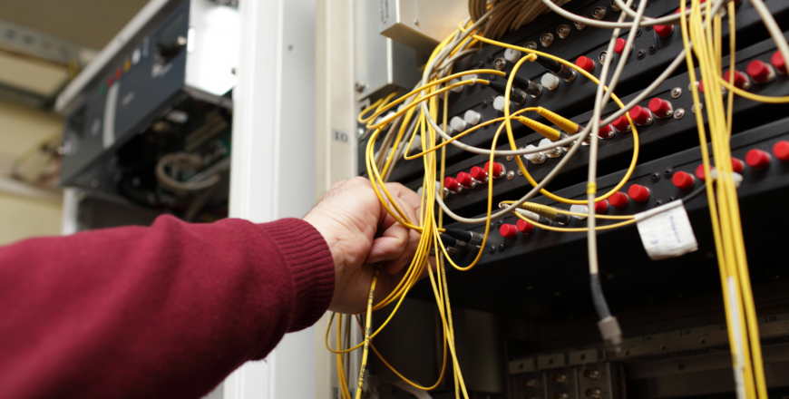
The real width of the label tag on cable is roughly 45 mm.
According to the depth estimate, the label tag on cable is 532 mm from the camera.
